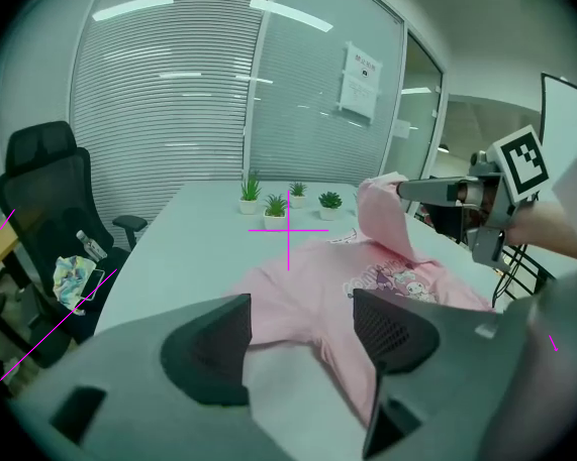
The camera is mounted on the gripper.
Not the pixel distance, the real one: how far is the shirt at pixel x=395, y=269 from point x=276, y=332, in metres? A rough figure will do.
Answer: 0.28 m
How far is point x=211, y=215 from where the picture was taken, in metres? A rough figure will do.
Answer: 0.43 m
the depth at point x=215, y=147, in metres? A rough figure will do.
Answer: 0.68 m
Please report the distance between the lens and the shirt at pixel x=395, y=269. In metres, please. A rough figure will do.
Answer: 0.29 m
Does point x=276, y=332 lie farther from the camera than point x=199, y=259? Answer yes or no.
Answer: No
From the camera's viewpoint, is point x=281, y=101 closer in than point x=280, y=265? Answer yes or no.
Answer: No
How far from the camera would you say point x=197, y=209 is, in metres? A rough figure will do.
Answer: 0.45 m
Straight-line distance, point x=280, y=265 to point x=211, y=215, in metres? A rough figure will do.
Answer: 0.28 m
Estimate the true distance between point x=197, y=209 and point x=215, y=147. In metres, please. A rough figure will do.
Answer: 0.44 m
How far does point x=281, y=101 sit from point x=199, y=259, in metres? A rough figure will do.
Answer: 0.85 m
